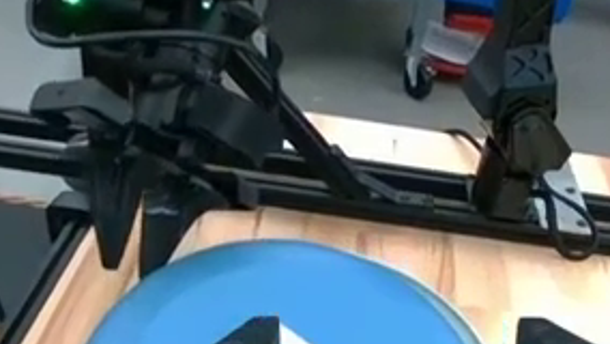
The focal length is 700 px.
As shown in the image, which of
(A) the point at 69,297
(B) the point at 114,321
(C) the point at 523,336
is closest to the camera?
(C) the point at 523,336

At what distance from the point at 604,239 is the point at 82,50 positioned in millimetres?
472

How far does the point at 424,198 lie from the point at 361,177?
6.2 centimetres

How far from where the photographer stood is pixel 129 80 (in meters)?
0.48

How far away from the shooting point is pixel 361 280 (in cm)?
49.6

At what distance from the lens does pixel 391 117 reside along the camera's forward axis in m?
2.36

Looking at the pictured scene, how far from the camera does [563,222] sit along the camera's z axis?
2.051 ft

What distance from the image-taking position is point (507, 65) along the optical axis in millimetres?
555

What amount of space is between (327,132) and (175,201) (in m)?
0.31

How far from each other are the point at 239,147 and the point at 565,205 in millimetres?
339

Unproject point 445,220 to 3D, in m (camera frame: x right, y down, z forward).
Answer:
(0.130, 0.045, 0.633)

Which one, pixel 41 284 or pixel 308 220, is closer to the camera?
pixel 41 284

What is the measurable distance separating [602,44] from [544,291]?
2.93 meters

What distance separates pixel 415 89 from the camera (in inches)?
98.41

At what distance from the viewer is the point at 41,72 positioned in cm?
245.7

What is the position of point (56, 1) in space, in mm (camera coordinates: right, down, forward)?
(-159, -109, 463)

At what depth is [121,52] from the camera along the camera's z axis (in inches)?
18.73

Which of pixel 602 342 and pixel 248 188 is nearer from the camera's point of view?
pixel 602 342

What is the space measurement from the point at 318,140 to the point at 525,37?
0.619 ft

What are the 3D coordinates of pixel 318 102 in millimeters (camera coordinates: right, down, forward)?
(51, -234, 2394)

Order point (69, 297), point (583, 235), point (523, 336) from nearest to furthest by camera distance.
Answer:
point (523, 336)
point (69, 297)
point (583, 235)

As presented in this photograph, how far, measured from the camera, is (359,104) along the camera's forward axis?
241.0cm

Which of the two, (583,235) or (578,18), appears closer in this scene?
(583,235)
